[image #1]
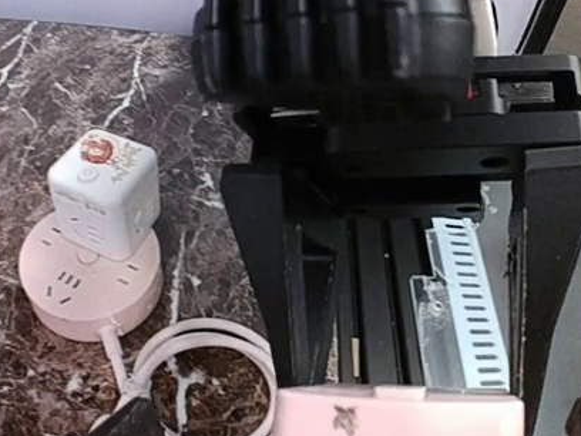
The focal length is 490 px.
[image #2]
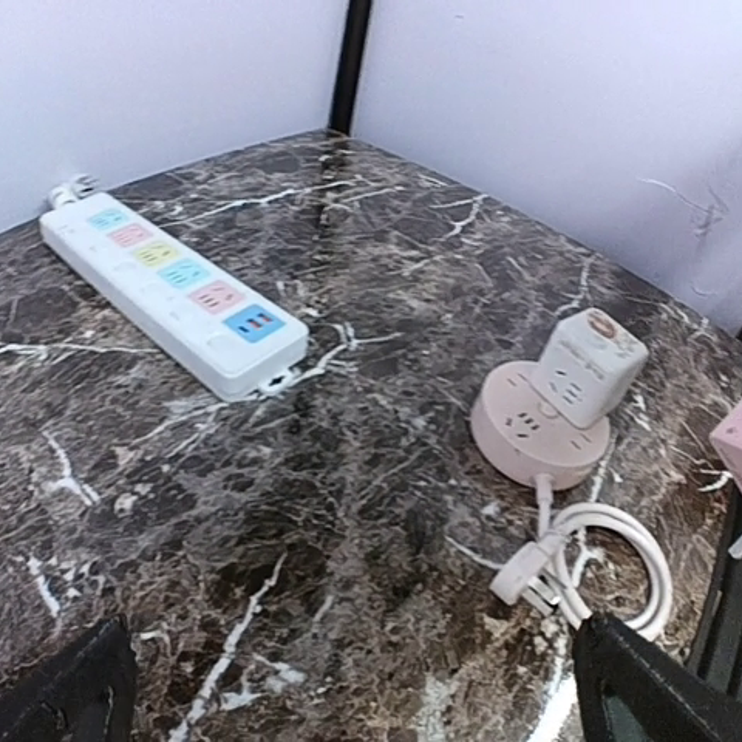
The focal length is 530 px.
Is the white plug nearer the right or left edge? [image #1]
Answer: Left.
